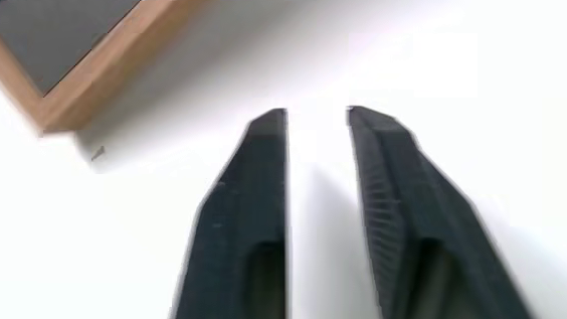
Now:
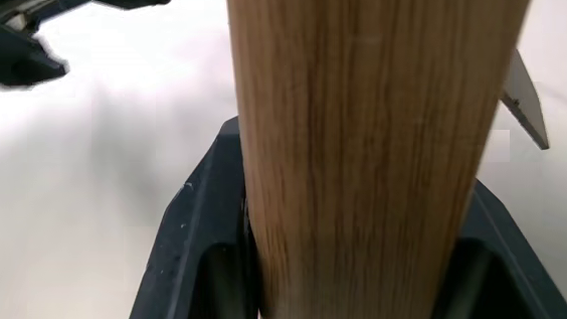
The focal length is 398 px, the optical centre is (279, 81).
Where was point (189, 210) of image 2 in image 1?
on the gripper
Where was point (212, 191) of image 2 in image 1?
on the gripper
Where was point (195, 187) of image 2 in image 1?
on the gripper
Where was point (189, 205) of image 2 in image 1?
on the gripper
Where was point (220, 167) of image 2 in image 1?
on the gripper
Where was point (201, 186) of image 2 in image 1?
on the gripper
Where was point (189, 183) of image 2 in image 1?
on the gripper
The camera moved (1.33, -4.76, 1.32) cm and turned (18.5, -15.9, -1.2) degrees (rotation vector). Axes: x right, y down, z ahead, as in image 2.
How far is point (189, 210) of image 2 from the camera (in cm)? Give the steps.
Match in image 1: it moves with the camera, so can't triangulate
Depth by eye ≈ 6.2 cm
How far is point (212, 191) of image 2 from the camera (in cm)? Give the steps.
Match in image 1: it moves with the camera, so can't triangulate
Depth by eye ≈ 6.4 cm
